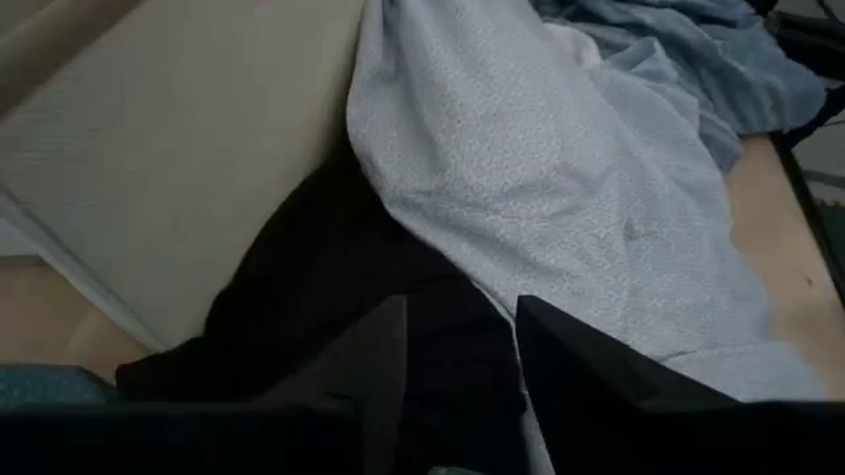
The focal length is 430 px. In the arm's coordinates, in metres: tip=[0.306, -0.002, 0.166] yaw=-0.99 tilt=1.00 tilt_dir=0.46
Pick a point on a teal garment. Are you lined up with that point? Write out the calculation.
Teal garment: pixel (33, 383)
Where the gripper would land if lowered vertically: (406, 423)
Offset right in the image ≈ -0.182 m
Offset up in the image ≈ 0.019 m
Image right, in the arm's axes = (cos(yaw), sin(yaw)) = (cos(-0.99), sin(-0.99)) = (0.549, -0.836)
Image up, in the arm's axes = (-sin(yaw), cos(yaw)) = (0.836, 0.549)
Move = offset right · image right + offset up · image up = -0.182 · (0.549, -0.836) + 0.019 · (0.836, 0.549) = (-0.084, 0.163) m
Target = tip + move = (0.306, -0.002) + (-0.084, 0.163) = (0.222, 0.161) m
Length of the move = √((-0.084)² + 0.163²) = 0.183 m
Lined up (within 0.02 m)? 0.183 ≥ 0.02, so no
